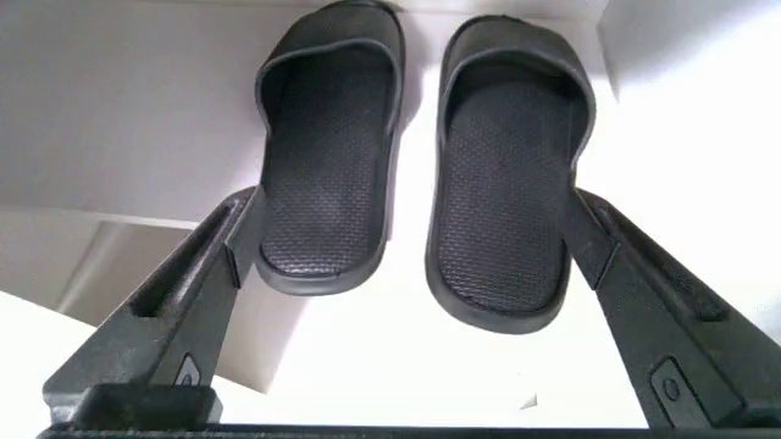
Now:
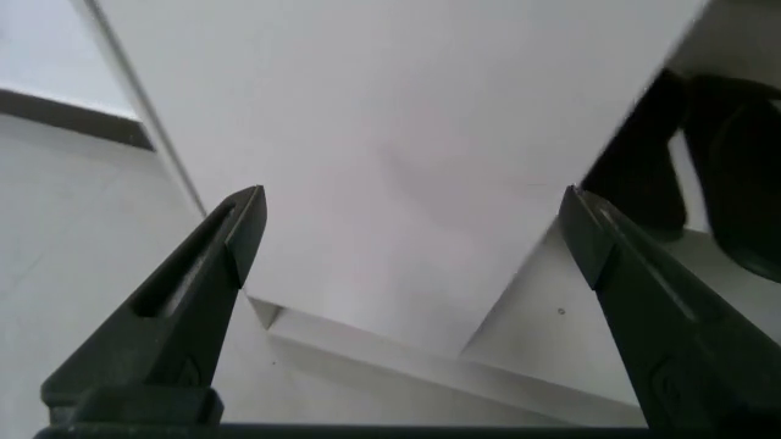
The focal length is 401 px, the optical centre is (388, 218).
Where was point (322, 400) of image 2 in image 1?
out of view
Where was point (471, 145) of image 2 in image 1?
out of view
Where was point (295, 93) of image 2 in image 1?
out of view
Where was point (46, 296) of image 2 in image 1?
out of view
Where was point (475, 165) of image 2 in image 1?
out of view
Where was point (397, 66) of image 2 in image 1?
out of view
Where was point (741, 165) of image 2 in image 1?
[479, 146]
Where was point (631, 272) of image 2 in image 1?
on the gripper
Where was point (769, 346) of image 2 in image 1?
on the gripper
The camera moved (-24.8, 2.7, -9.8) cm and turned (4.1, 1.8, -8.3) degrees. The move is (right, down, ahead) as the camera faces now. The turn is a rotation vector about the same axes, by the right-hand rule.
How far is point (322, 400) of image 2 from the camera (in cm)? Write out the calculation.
Same point in image 1: out of view, so can't triangulate
Depth by eye ≈ 56.9 cm
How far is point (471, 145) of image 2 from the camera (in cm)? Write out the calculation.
Same point in image 1: out of view, so can't triangulate
Depth by eye ≈ 22.1 cm
